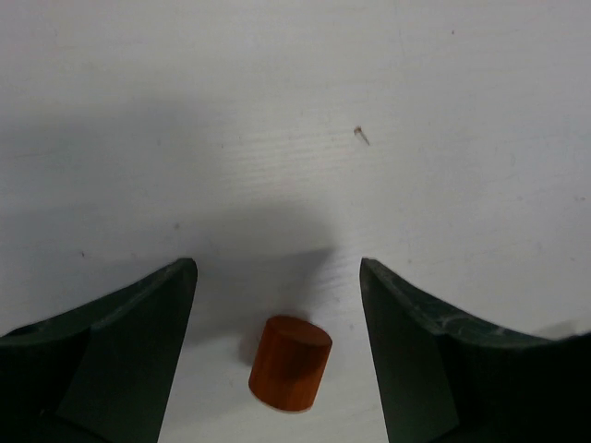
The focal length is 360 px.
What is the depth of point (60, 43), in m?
0.129
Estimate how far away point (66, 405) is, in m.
0.067
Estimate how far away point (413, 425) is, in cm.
8.5
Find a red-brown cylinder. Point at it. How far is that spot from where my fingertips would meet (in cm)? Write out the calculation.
Where the fingertips would meet: at (275, 265), depth ~ 14.9 cm
Red-brown cylinder: at (290, 376), depth ~ 14.3 cm
Ahead = object depth - fingertip depth = 14.3 - 14.9 = -0.6 cm
Right of the fingertips ~ 0.6 cm
Down from the fingertips ~ 4.3 cm
Straight-line distance = sqrt(ahead**2 + right**2 + down**2) = sqrt((-0.6)**2 + 0.6**2 + 4.3**2) = 4.4 cm
